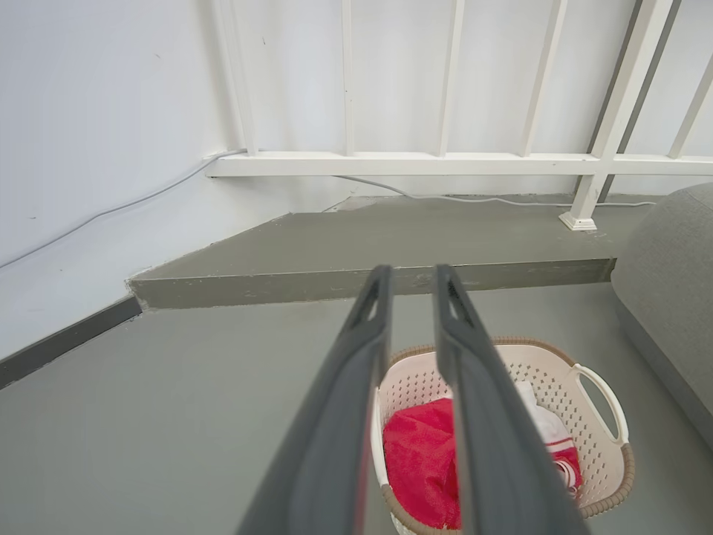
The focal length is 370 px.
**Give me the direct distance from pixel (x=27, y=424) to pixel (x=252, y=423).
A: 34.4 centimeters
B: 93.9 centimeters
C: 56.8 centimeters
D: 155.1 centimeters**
A

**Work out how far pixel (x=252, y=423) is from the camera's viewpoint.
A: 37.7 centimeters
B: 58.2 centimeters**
B

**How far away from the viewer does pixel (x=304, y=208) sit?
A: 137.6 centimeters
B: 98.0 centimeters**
B

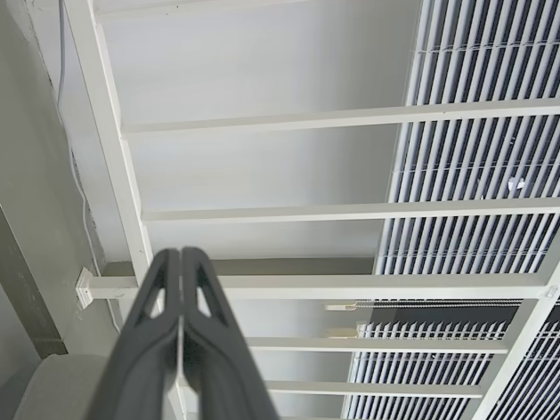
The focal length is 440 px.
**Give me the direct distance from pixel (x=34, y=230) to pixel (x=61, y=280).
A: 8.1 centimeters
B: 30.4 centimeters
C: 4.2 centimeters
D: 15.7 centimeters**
D

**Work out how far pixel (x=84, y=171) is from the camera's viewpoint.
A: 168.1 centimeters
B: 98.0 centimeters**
B

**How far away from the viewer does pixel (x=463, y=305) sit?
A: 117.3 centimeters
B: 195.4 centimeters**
A

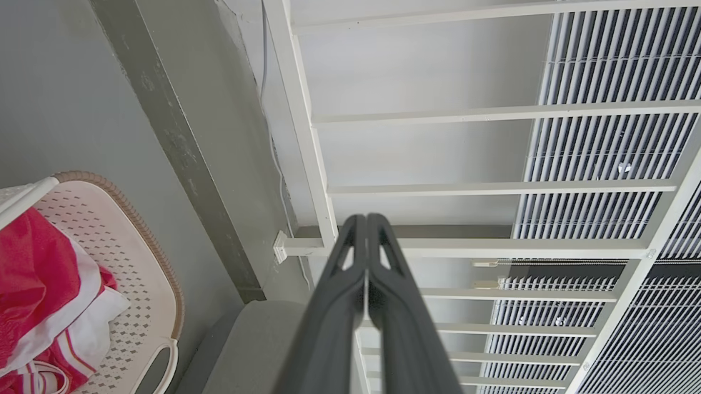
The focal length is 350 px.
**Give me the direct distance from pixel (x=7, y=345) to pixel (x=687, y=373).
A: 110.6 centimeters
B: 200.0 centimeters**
B

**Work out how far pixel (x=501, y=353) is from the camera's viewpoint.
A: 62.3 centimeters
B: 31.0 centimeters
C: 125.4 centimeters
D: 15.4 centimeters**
C

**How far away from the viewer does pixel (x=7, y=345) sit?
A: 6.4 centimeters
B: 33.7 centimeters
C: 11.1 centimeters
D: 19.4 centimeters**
B

